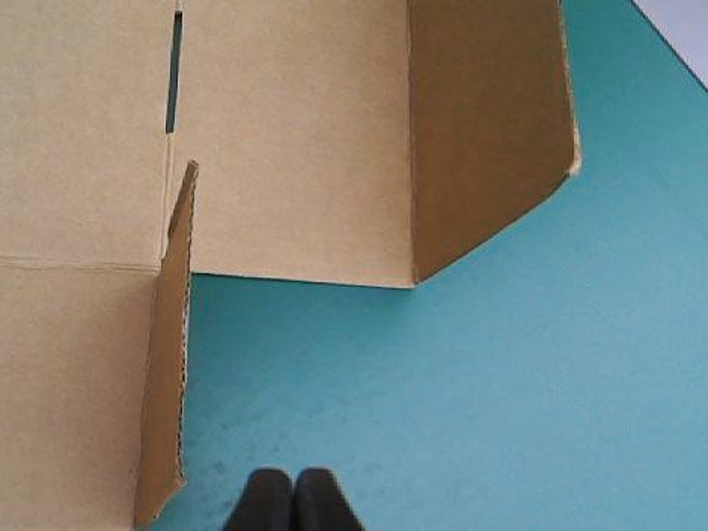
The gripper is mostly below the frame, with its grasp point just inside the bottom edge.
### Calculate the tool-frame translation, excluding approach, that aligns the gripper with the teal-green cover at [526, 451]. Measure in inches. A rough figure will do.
4 inches to the right, 3 inches down.

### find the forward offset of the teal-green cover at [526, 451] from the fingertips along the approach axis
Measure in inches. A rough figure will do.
6 inches.

